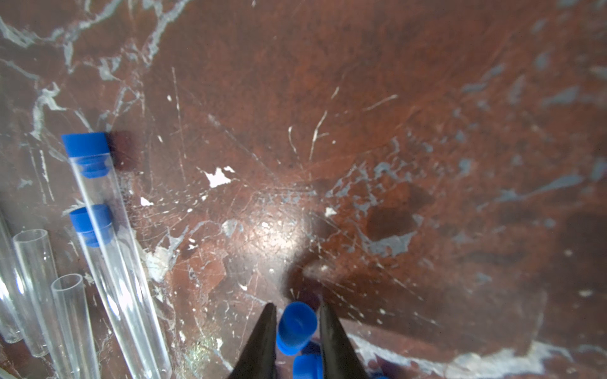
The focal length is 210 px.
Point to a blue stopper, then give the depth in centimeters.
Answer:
[296, 325], 9.6 centimeters

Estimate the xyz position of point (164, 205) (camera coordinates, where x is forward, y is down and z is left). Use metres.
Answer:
(0.111, 0.007, 0.069)

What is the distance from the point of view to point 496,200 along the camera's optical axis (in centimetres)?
6.8

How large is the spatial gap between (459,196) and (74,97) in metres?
0.178

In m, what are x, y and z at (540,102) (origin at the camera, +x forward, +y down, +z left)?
(0.059, -0.023, -0.067)

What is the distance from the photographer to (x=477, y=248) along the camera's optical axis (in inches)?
2.90

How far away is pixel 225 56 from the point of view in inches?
3.16

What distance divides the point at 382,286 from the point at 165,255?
11.6 cm

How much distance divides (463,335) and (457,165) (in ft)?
0.211

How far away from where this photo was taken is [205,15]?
0.078 m

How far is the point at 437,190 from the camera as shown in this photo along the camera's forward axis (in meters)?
0.072

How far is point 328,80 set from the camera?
7.2 centimetres

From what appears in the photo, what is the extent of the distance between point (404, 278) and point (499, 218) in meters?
0.037

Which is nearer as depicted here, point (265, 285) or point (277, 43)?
point (277, 43)

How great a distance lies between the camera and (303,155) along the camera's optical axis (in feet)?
0.270

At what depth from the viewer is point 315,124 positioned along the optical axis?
78 mm

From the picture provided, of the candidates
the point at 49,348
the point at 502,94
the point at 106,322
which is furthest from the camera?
the point at 49,348

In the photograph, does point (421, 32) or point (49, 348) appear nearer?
point (421, 32)
